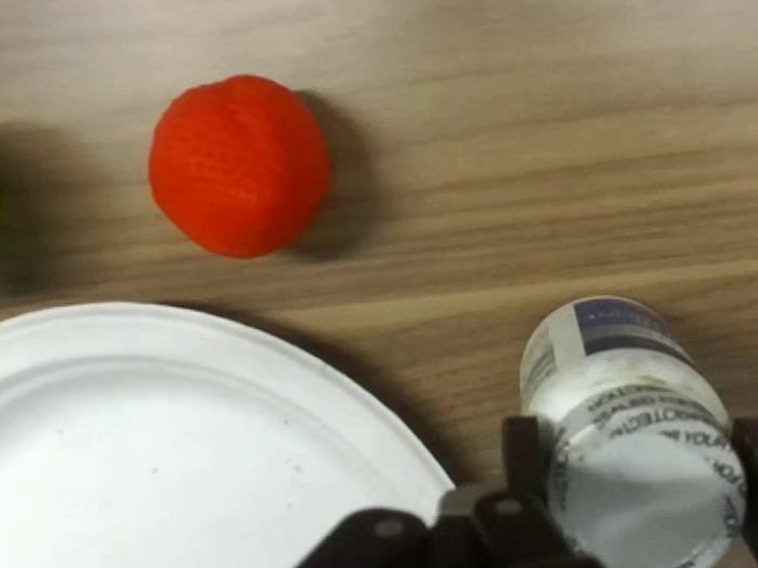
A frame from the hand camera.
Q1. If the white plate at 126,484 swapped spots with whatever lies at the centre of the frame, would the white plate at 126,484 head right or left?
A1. right

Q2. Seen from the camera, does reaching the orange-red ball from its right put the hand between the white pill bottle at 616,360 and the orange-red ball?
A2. yes

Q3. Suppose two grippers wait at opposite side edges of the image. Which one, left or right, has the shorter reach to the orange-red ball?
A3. left

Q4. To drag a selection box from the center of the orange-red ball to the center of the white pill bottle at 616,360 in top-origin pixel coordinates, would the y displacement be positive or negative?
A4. positive

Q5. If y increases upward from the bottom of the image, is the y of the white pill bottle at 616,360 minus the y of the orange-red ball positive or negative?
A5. negative

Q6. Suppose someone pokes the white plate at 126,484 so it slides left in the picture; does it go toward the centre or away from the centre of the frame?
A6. away from the centre

